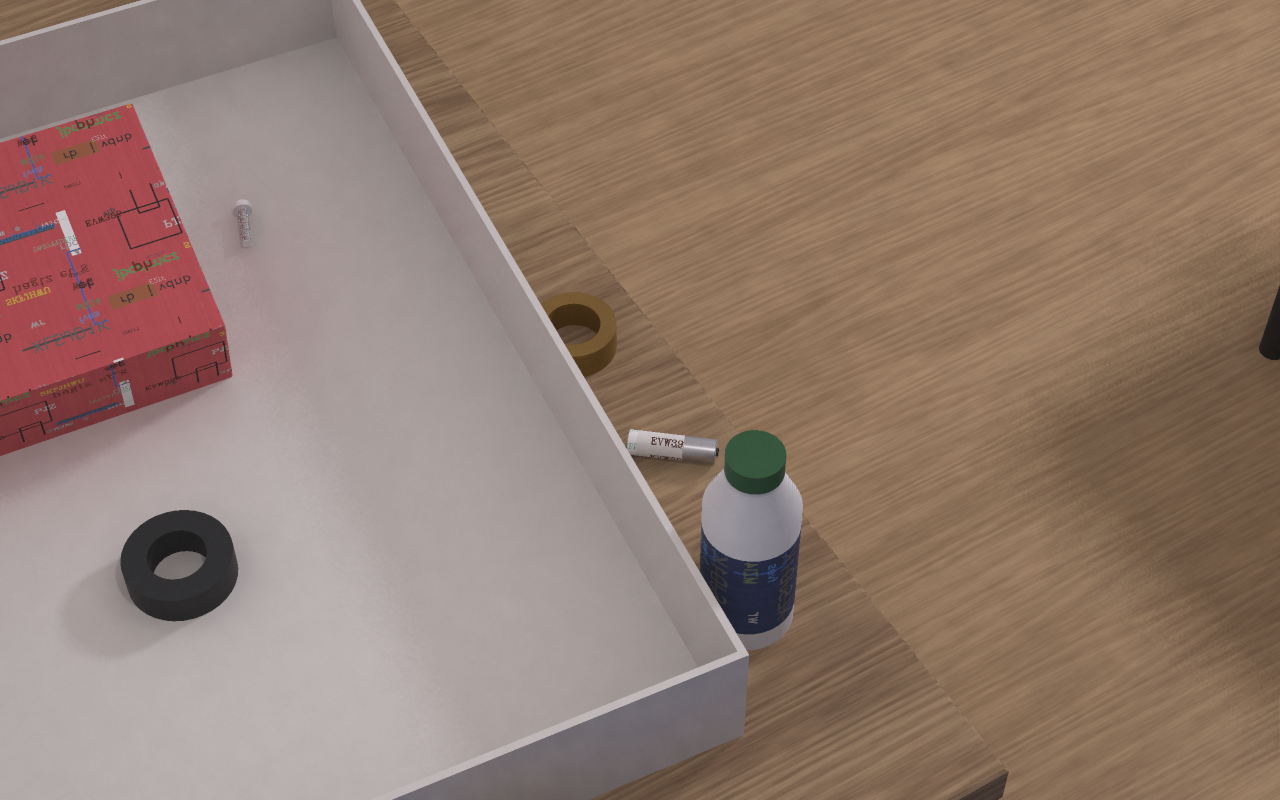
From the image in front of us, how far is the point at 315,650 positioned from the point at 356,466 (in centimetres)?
12.3

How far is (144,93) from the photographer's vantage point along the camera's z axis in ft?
4.601

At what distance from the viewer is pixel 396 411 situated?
48.49 inches

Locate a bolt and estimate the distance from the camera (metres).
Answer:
[243, 214], 1.322 metres

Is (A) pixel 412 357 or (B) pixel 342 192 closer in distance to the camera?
(A) pixel 412 357

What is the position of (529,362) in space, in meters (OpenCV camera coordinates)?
(-0.064, -0.022, 1.240)

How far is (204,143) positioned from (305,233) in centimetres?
10.8

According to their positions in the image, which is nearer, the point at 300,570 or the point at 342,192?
the point at 300,570

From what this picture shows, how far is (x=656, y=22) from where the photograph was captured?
8.464 ft

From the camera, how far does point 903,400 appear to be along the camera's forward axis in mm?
2201

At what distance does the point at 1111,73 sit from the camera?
2.519 m

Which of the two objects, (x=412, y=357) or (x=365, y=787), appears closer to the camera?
(x=365, y=787)

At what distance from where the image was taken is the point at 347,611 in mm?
1144

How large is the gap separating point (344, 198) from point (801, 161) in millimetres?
1154

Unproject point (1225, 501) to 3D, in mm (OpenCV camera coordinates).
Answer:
(579, 100, 2117)

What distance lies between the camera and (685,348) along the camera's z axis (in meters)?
2.248

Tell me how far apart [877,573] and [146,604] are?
105.2cm

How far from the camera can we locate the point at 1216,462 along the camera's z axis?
214.9 cm
